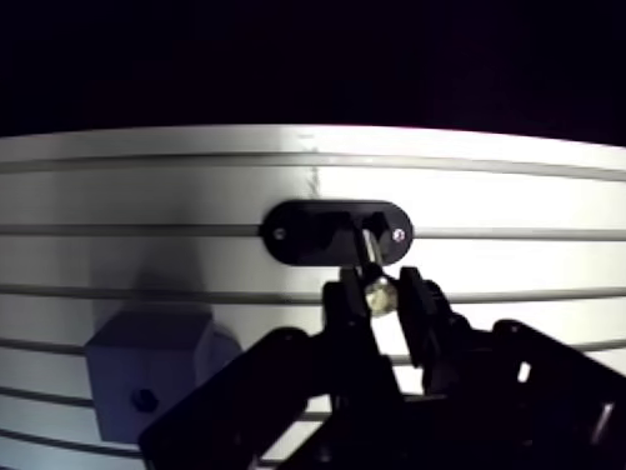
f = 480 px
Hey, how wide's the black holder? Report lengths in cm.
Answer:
4 centimeters.
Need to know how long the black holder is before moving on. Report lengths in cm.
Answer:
11 centimeters.
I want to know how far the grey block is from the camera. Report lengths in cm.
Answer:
28 centimeters.
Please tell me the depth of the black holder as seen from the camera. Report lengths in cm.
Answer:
32 centimeters.
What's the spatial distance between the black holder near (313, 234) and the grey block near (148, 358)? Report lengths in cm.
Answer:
13 centimeters.
